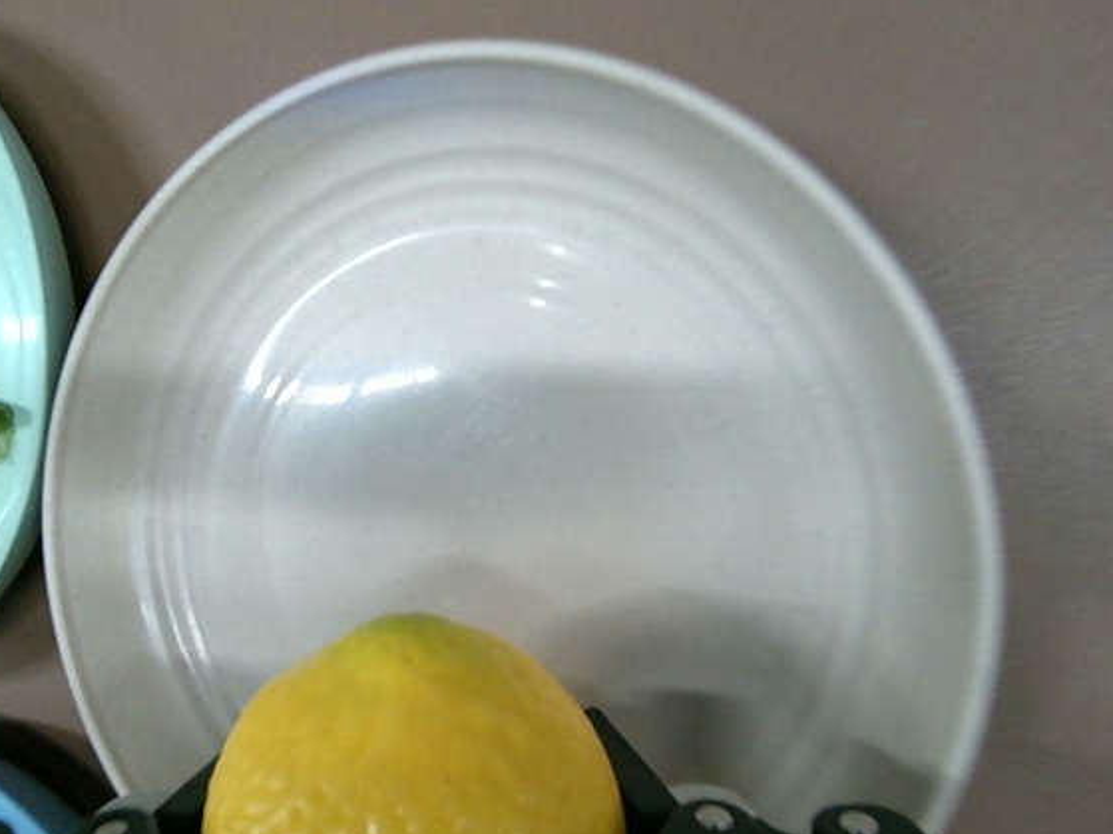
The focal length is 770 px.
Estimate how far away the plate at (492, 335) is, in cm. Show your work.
True size ~ 20.1 cm
Edge pixels: (56, 402), (982, 452)
Size in pixels = sqrt((982 - 56)**2 + (452 - 402)**2) = 927 px
Depth = focal length * true size / size in pixels = 770 * 20.1 / 927 = 16.7 cm
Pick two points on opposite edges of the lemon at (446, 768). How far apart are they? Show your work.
True size ~ 5.8 cm
Edge pixels: (216, 768), (610, 768)
Size in pixels = 610 - 216 = 394 px
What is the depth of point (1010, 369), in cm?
14.1
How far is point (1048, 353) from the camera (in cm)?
13.9
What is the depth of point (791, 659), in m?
0.15
